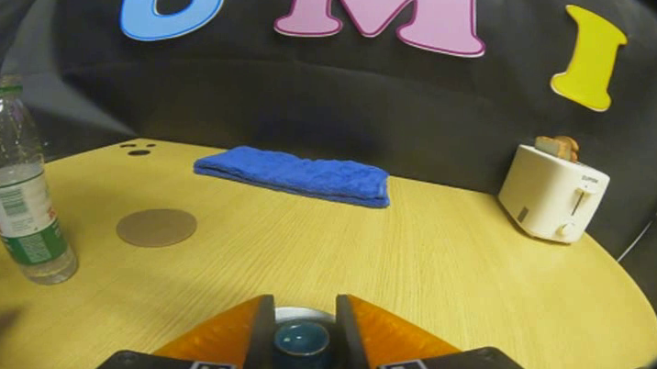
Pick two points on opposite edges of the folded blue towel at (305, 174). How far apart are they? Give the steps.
True size ≈ 37.6 cm
Edges: (201, 157), (387, 188)
Size in pixels = √((387 − 201)² + (188 − 157)²) = 189 px
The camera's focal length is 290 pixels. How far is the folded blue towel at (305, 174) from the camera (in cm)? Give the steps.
Depth = focal length × true size / size in pixels = 290 × 37.6 / 189 = 57.7 cm
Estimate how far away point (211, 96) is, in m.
0.65
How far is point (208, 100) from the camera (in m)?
0.66
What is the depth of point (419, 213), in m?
0.48
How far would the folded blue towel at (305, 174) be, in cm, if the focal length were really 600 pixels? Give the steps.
Depth = focal length × true size / size in pixels = 600 × 37.6 / 189 = 119.4 cm
